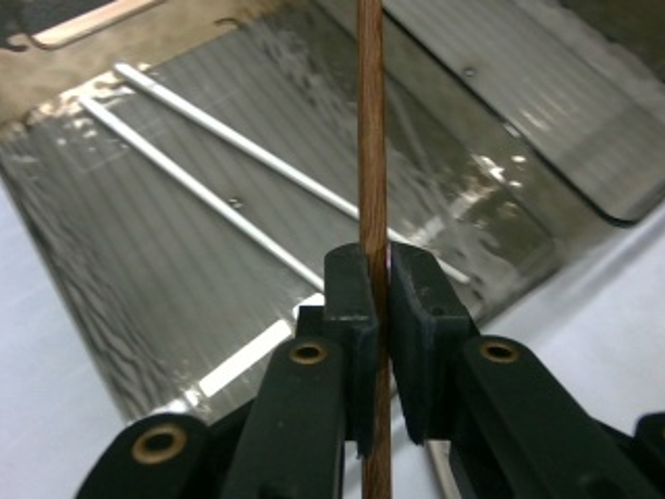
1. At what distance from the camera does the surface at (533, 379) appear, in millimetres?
approximately 63 mm
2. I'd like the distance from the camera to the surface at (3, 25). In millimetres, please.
approximately 247 mm
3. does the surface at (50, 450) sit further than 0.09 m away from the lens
yes
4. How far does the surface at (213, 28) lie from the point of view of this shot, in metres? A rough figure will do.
approximately 0.30 m
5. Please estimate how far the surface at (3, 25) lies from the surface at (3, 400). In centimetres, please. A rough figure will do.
approximately 20 cm
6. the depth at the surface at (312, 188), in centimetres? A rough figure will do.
approximately 25 cm
